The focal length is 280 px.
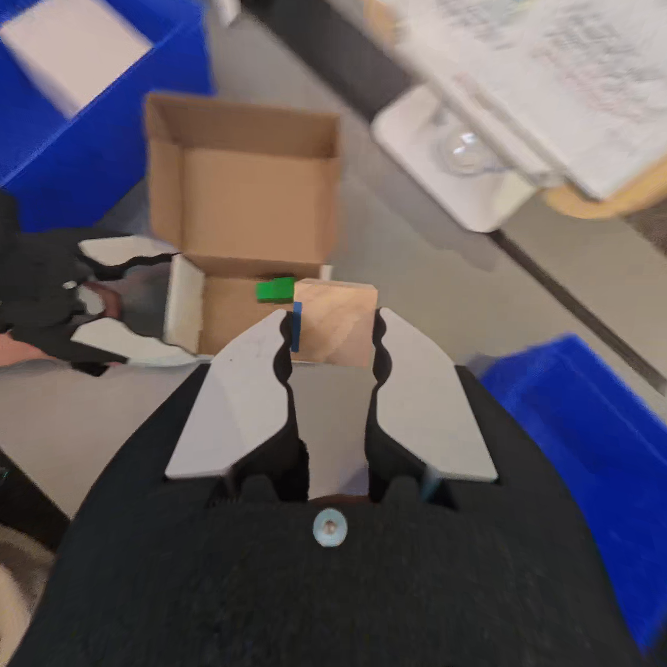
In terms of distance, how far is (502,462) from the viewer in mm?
64

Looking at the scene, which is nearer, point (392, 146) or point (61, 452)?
point (61, 452)

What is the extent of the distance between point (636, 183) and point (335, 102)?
0.362 meters

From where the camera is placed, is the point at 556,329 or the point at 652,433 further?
the point at 556,329

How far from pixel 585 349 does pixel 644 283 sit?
268 mm

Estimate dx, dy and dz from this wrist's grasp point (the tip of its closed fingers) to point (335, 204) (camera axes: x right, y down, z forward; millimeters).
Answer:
(2, -104, 104)

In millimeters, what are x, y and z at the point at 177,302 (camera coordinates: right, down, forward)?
(-159, -32, 286)

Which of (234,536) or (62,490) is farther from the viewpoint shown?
(62,490)

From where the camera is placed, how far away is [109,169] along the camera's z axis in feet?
0.999

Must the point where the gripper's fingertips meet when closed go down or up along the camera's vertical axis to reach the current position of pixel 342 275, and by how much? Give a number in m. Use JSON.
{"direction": "up", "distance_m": 0.065}

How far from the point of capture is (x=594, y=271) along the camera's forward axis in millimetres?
401

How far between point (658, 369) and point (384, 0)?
0.555 metres

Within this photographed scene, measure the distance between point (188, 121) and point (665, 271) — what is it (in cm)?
64.5

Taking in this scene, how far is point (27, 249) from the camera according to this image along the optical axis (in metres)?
0.213

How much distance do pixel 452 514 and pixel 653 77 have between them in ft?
1.135

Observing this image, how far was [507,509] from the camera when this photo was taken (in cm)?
5.5

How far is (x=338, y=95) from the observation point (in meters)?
0.401

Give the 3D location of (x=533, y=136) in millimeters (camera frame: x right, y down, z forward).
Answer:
(182, -179, 254)

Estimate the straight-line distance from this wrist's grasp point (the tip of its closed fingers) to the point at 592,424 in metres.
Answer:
0.358

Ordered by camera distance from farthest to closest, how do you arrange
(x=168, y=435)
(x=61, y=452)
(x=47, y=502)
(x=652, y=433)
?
1. (x=47, y=502)
2. (x=61, y=452)
3. (x=652, y=433)
4. (x=168, y=435)

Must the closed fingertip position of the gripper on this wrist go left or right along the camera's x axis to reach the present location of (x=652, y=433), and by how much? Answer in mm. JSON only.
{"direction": "right", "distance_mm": 312}

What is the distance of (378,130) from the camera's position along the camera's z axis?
0.395m

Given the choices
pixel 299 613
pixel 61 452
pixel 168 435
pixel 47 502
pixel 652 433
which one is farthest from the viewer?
pixel 47 502

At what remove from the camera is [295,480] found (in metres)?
0.311

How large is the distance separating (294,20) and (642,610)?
790 mm

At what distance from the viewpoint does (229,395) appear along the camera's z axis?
80 millimetres

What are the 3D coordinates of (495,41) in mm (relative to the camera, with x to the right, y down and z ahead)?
(137, -248, 238)
